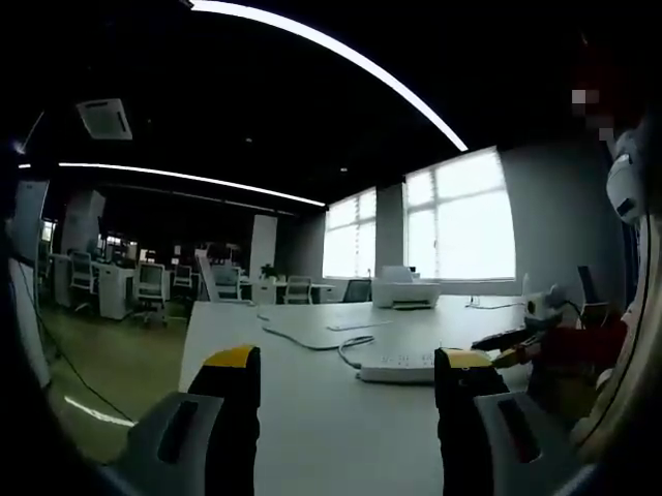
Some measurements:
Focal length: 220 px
> How far is the point at (372,370) from me, looking through this camera?
Maybe 0.31 meters.
> Which sits in front relative to the camera, the point at (304,246) or the point at (384,240)?
It looks like the point at (384,240) is nearer.
> Pick the nearer of the point at (439,258) and the point at (292,228).
The point at (439,258), it seems.
> Who is nearer to the camera, the point at (469,280) or the point at (187,285)?
The nearer one is the point at (469,280).
> If you measured straight from the point at (469,280) to the point at (187,285) with a ruler, what would you get?
Best guess: 5.54 meters.
